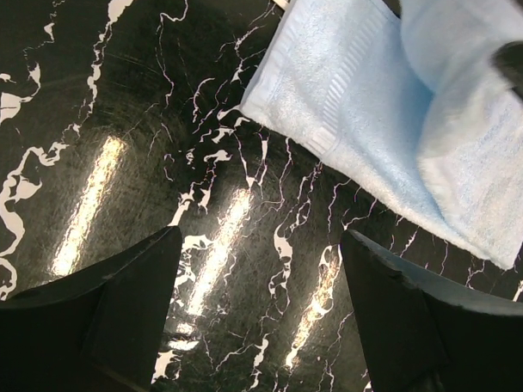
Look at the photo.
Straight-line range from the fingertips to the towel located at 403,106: 23.8 centimeters.
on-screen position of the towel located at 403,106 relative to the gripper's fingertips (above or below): Above.
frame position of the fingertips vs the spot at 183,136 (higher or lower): Lower.
